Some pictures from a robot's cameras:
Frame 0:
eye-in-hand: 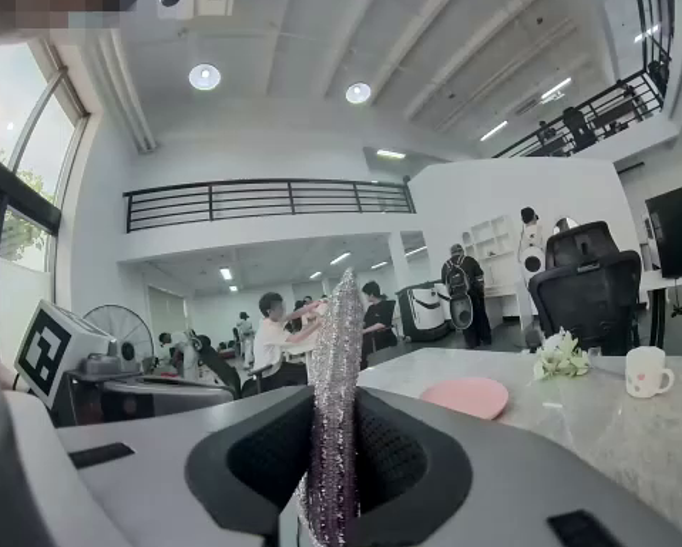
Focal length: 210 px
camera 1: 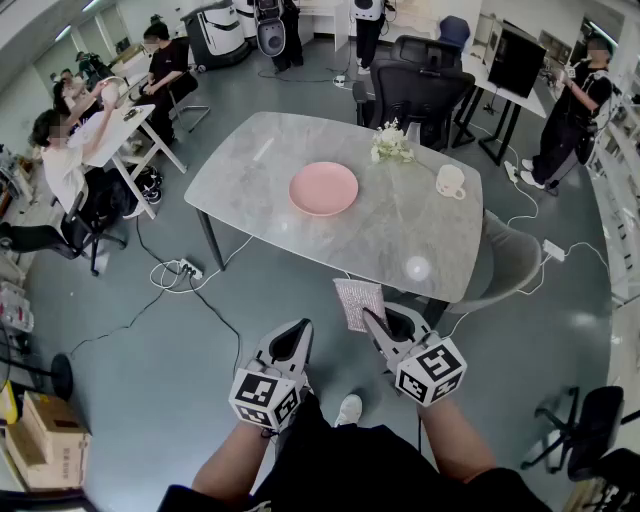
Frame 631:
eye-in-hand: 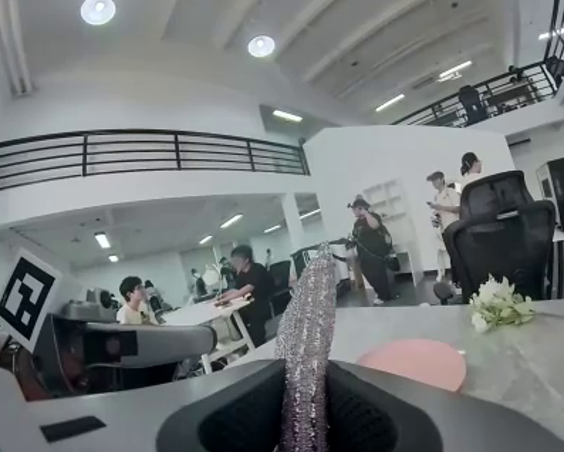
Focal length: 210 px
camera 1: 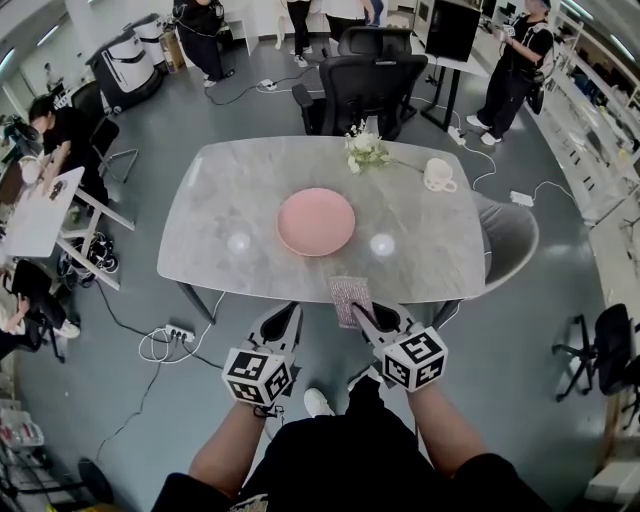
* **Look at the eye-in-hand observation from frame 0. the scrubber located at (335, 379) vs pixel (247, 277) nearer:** the scrubber located at (335, 379)
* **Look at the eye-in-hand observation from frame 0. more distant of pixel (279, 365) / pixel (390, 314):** pixel (390, 314)
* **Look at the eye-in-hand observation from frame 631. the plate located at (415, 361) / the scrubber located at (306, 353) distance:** 52 cm
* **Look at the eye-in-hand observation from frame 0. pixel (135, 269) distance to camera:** 346 cm
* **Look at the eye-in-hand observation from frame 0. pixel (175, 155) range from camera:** 334 cm
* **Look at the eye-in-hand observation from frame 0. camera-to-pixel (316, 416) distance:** 9 cm
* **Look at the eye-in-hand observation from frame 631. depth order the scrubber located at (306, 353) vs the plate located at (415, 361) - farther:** the plate
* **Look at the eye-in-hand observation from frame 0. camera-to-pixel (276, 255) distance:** 456 cm
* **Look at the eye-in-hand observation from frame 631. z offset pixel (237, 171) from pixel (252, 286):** 183 cm
